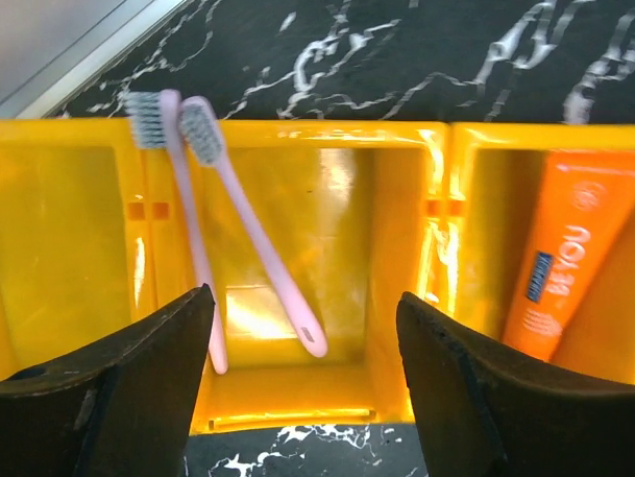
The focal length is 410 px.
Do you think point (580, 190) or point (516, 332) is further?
point (516, 332)

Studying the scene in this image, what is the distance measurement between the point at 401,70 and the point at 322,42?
47 mm

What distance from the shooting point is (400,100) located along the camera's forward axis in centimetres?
23.6

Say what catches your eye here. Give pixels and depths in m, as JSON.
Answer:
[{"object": "orange tube", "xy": [561, 265], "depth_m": 0.218}]

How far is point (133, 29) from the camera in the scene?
0.211 m

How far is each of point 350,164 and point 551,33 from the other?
137 millimetres

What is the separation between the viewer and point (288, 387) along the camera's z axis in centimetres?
24.9

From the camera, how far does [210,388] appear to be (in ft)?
0.785

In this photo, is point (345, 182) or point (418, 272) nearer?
point (418, 272)

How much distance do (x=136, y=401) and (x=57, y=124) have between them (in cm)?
11.5

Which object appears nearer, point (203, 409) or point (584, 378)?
point (584, 378)

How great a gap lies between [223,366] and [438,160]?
0.173 metres

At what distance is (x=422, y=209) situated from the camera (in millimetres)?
173

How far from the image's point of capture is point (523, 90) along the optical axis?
0.244 meters

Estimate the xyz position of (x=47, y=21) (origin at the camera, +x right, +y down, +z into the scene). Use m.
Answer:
(-0.137, -0.110, 0.203)

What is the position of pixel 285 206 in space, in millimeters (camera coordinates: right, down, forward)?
(-19, -19, 242)

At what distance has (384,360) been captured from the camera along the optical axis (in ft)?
0.763

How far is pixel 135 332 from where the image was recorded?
3.79 inches
